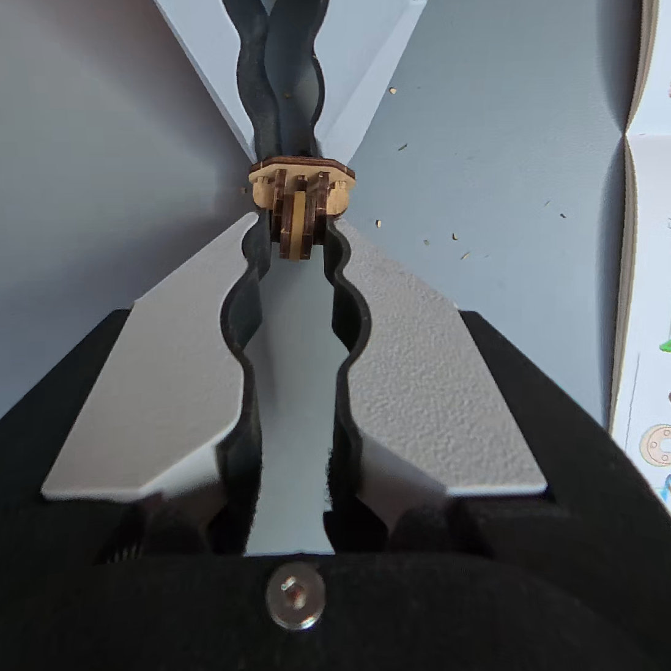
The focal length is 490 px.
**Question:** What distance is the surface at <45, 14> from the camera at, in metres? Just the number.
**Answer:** 0.138

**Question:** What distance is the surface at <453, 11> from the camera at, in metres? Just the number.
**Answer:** 0.146

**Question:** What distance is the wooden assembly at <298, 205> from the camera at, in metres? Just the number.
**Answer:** 0.134

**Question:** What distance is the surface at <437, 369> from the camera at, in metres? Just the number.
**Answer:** 0.085

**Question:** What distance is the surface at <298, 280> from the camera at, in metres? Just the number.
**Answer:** 0.164

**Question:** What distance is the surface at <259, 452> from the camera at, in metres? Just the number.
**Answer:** 0.154

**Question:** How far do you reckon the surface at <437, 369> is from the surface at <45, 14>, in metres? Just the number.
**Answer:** 0.165

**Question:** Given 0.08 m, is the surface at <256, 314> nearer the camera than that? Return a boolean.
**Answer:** false

